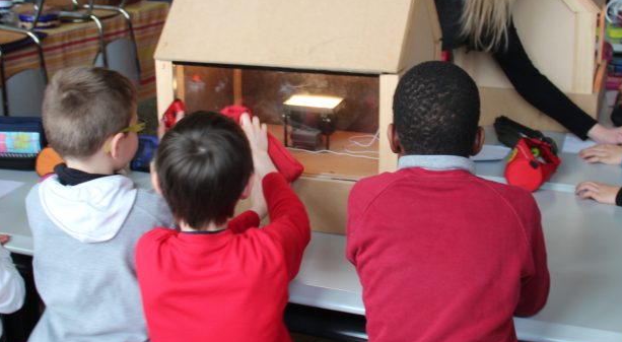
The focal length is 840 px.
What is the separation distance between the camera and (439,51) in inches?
81.5

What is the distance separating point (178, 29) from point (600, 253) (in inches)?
38.5

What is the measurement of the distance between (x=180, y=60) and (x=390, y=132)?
1.91 ft

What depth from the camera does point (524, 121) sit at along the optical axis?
8.06 ft

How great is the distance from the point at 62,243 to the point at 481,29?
132cm

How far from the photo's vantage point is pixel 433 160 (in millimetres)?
1293

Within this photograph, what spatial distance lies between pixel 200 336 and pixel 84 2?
11.8ft

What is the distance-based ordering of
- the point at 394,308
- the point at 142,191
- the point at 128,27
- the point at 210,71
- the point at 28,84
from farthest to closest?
the point at 128,27, the point at 28,84, the point at 210,71, the point at 142,191, the point at 394,308

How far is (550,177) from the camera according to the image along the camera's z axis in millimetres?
2030

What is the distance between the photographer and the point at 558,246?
1666 millimetres

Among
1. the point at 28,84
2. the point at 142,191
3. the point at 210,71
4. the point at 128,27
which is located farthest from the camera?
the point at 128,27

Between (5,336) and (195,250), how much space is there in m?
0.82

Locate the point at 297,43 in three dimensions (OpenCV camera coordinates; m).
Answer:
(-0.03, -0.26, 1.68)

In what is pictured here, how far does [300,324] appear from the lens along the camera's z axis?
1661mm

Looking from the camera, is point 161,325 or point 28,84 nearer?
point 161,325

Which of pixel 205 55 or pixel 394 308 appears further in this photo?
pixel 205 55

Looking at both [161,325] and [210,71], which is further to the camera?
[210,71]

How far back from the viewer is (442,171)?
50.8 inches

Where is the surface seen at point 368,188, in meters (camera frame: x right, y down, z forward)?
(0.09, 0.03, 1.34)

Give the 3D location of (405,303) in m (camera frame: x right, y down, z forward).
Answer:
(0.14, 0.20, 1.24)

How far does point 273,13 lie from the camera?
173cm

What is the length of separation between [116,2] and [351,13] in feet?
10.6

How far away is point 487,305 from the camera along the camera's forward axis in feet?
3.99
